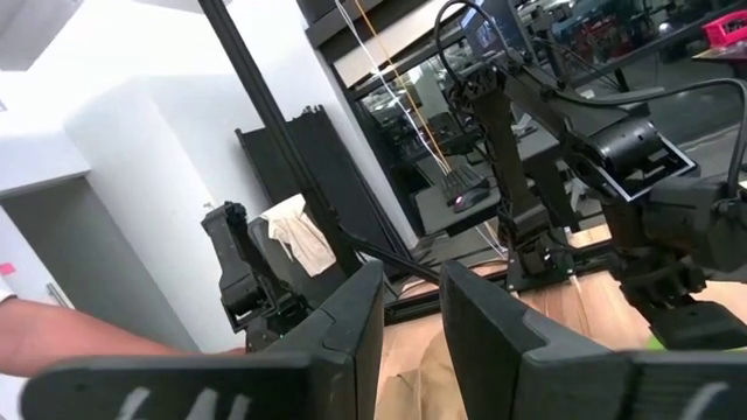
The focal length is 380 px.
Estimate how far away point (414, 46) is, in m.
3.39
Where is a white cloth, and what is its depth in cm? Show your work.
Location: (294, 231)
Endpoints: (279, 203), (317, 274)
Size in the image = √((317 - 279)² + (274 - 203)²) = 81 px
Physical size ≈ 43.8 cm
Distance from the camera = focal length × physical size / size in the image = 380 × 43.8 / 81 = 205.5 cm
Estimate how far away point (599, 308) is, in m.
0.58
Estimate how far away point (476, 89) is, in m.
0.55
